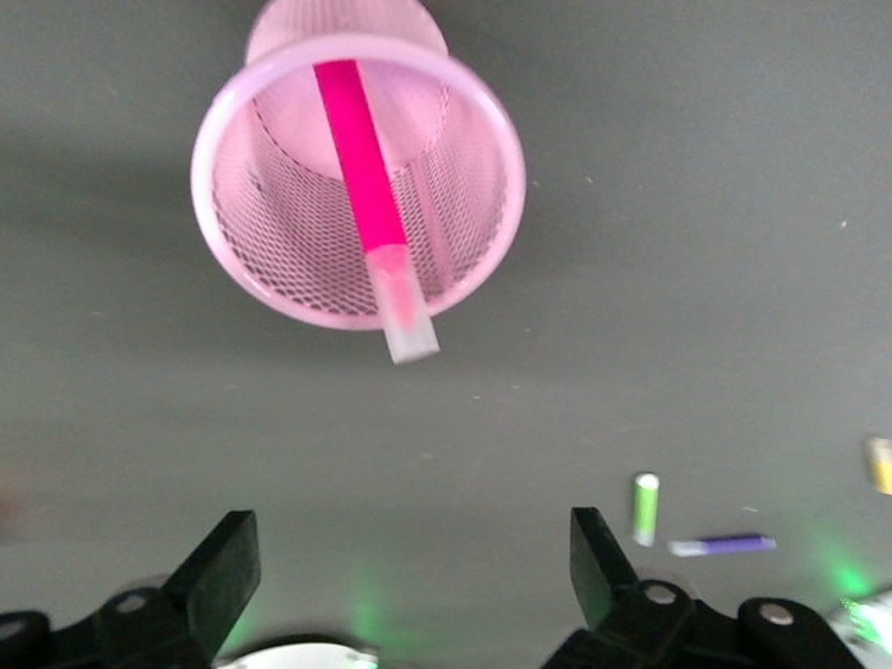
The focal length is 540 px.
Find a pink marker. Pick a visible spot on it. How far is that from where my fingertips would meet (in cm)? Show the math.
Where the fingertips would meet: at (416, 544), depth ~ 16.4 cm
Pink marker: at (407, 324), depth ~ 14.3 cm
Ahead = object depth - fingertip depth = 14.3 - 16.4 = -2.1 cm
Right of the fingertips ~ -0.1 cm
Down from the fingertips ~ -6.7 cm
Straight-line distance = sqrt(ahead**2 + right**2 + down**2) = sqrt((-2.1)**2 + (-0.1)**2 + (-6.7)**2) = 7.0 cm
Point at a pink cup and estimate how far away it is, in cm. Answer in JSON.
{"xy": [273, 215], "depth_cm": 19.3}
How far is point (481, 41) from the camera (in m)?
0.214
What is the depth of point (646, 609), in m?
0.101
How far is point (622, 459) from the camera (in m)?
0.460
